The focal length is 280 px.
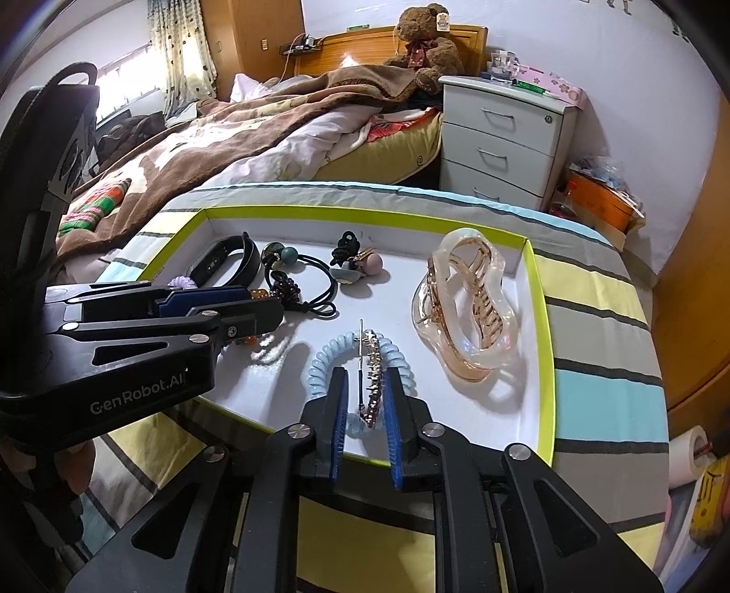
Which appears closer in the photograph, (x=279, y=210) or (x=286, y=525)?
(x=286, y=525)

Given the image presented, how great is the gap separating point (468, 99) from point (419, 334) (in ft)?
2.807

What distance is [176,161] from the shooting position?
564 millimetres

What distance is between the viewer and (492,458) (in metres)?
0.064

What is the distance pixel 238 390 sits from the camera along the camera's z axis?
14.4 centimetres

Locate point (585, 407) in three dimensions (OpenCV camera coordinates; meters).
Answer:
(0.132, 0.060, 0.120)

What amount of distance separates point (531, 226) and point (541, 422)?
0.643ft

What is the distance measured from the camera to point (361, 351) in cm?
13.9

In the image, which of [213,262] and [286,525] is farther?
[213,262]

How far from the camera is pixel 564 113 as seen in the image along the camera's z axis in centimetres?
46.6

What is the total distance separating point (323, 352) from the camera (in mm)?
149

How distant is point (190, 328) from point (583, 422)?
0.202 m

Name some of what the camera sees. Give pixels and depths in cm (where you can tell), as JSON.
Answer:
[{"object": "rose-gold hair clip", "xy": [371, 374], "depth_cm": 12.8}, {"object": "pale blue coil hair tie", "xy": [319, 361]}]

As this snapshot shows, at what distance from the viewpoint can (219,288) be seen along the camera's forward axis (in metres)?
0.145

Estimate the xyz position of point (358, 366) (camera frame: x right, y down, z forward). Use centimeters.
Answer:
(-0.3, 3.2, 15.0)

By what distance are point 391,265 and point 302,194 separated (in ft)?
0.484

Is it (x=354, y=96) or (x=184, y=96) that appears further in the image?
(x=184, y=96)

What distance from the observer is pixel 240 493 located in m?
0.060
